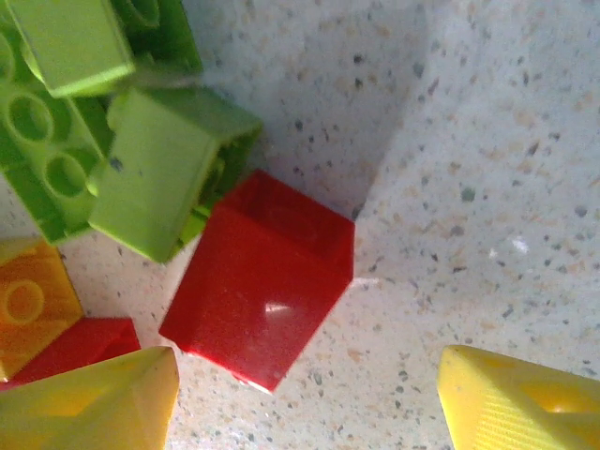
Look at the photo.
How far is the red brick at (262, 292) from me, looking through this camera in cm?

approx. 7.9 centimeters

Between the desk at (487, 169) and the red brick at (262, 292), how far is it in cm?

approx. 6.4 centimeters

What's the distance between the yellow brick at (33, 305) and the point at (103, 339) in cm?

approx. 2.3 centimeters

Estimate how far from the lens the yellow brick at (33, 305) is. In cm, please.

approx. 11.2 centimeters

Range to the point at (295, 416) in cm?

approx. 13.4 centimeters

quick q: the desk at (487, 169) under 20 centimeters from the cam?

yes

